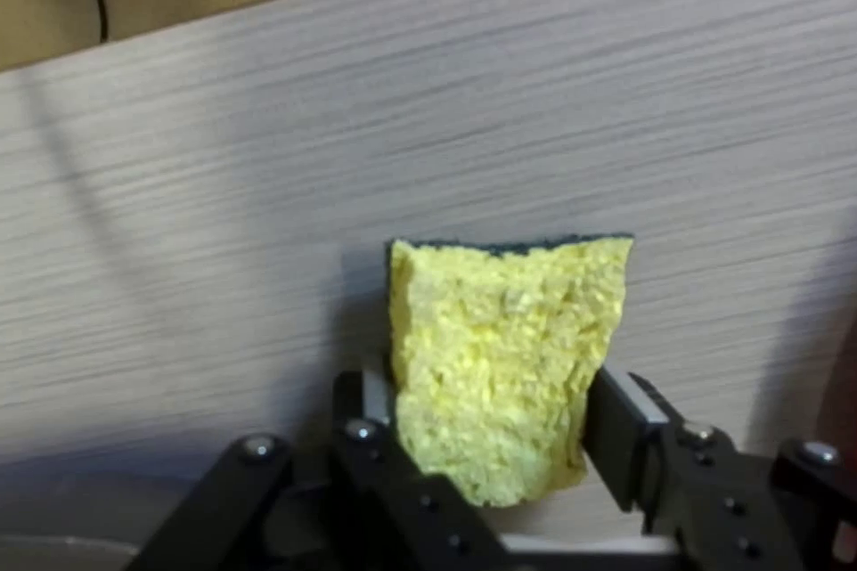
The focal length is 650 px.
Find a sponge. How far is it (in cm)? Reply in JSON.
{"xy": [505, 313], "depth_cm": 13.9}
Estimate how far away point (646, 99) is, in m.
0.138
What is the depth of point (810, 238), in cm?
15.2
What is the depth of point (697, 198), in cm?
14.8
